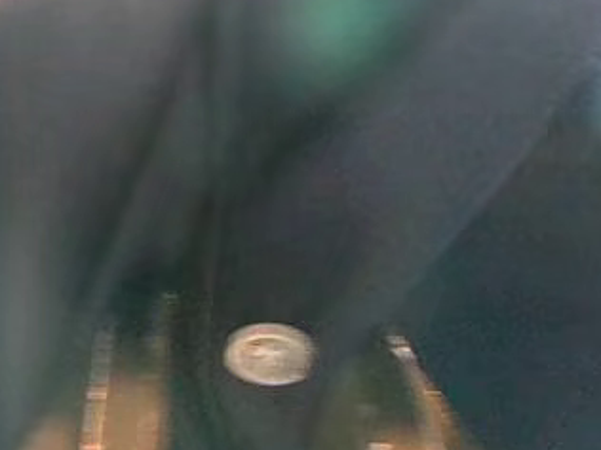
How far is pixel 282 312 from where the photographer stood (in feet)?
0.267

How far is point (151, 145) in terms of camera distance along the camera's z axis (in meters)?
0.081

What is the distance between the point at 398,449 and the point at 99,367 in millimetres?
29

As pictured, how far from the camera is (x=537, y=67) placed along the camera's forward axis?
0.245 ft

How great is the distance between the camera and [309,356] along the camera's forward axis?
0.267 feet

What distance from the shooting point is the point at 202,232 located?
0.274 ft

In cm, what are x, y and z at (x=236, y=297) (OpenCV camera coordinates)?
(-0.7, 0.8, 8.3)

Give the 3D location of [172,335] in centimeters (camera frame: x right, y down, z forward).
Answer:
(-1.4, 1.2, 8.4)

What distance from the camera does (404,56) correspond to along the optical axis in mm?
74

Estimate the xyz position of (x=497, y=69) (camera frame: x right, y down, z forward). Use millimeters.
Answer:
(18, -14, 74)

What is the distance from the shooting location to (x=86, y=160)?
0.272 ft

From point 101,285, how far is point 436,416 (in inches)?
1.52

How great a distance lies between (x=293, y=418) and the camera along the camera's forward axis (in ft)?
0.276

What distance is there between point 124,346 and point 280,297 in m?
0.017

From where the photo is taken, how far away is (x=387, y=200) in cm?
7.6

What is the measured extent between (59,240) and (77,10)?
0.026 meters

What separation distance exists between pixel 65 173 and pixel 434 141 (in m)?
0.040

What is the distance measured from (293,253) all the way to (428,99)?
0.020m
